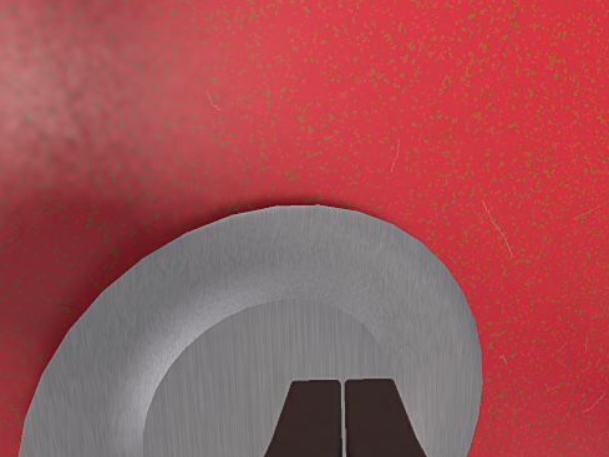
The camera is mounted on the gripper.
<question>Find the depth of the plate near (233, 351).</question>
<answer>Around 21.5 centimeters.</answer>
<question>quick q: the surface at (298, 1) under 30 centimeters from the cam? Yes or no?</question>
<answer>yes</answer>
<question>What's the depth to the surface at (143, 199)?</question>
<answer>19.5 centimeters from the camera.</answer>
<question>From the camera's point of view, which is nearer: the surface at (564, 235) or the surface at (274, 125)?</question>
<answer>I'd say the surface at (274, 125).</answer>
<question>Find the distance between the surface at (343, 37) and the camera.</question>
<answer>Approximately 20.4 centimeters.</answer>
<question>Estimate, in the real 3D scene, the distance from the surface at (59, 182) to the plate near (233, 351).</question>
<answer>It's about 8.2 centimeters.</answer>
